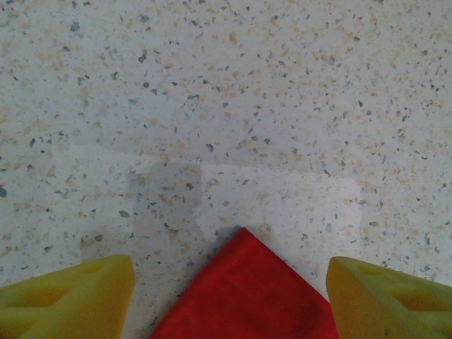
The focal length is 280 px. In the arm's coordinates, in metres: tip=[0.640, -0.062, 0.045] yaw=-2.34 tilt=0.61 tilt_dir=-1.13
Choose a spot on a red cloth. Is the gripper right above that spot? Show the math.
Red cloth: pixel (247, 296)
Spot straight below the gripper: (217, 255)
Gap right in the image ≈ 0.014 m
Gap up in the image ≈ -0.017 m
Image right, in the arm's axes = (cos(yaw), sin(yaw)) = (cos(-2.34), sin(-2.34)) = (-0.696, -0.718)
Image up, in the arm's axes = (-sin(yaw), cos(yaw)) = (0.718, -0.696)
Move = gap right · image right + gap up · image up = 0.014 · (-0.696, -0.718) + (-0.017) · (0.718, -0.696) = (-0.022, 0.002) m
Target = tip + move = (0.640, -0.062) + (-0.022, 0.002) = (0.618, -0.060) m
Length of the move = √((-0.022)² + 0.002²) = 0.022 m
Lined up (within 0.02 m)? 0.022 ≥ 0.02, so no
